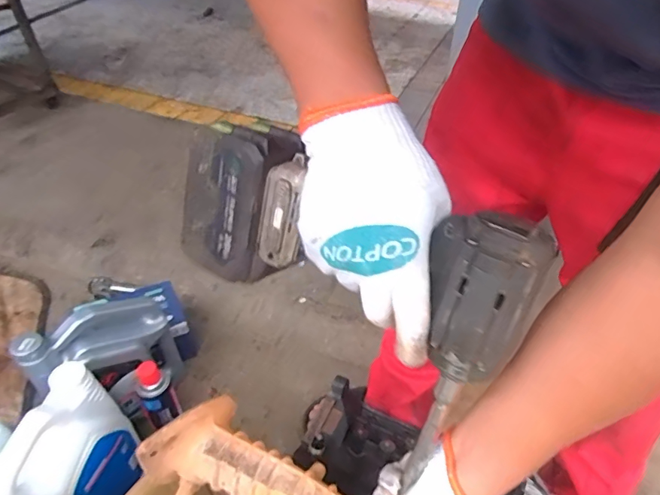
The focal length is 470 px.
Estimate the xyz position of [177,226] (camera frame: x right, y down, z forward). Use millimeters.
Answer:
(-438, -61, 1440)

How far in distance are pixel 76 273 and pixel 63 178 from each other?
47.7 cm

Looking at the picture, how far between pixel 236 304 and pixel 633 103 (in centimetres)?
98.6

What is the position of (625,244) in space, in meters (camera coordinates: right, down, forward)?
(0.188, -0.002, 0.277)

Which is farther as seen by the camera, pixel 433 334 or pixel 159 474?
pixel 159 474

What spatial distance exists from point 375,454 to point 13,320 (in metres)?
1.000

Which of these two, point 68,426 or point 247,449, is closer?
point 247,449

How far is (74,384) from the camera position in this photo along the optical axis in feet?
2.478

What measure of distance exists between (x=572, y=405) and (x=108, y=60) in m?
2.625

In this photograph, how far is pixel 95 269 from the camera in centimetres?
132.8

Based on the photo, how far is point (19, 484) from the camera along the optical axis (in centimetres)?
68.3

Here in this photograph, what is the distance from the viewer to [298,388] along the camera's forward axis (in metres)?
1.042

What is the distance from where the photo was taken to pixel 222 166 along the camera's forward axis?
0.360 metres

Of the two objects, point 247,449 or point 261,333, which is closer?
point 247,449

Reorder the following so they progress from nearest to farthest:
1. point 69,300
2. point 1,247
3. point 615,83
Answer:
point 615,83 < point 69,300 < point 1,247

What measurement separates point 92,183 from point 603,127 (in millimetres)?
1572

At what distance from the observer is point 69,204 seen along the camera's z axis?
1.542 metres

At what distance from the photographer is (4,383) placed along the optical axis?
1072 mm

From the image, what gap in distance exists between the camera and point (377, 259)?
296 mm

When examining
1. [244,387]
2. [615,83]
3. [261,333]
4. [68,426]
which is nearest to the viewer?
[615,83]

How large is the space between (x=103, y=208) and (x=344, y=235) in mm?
1404

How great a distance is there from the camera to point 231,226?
37.0 centimetres

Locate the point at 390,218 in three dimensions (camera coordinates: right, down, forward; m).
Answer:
(0.042, -0.019, 0.314)
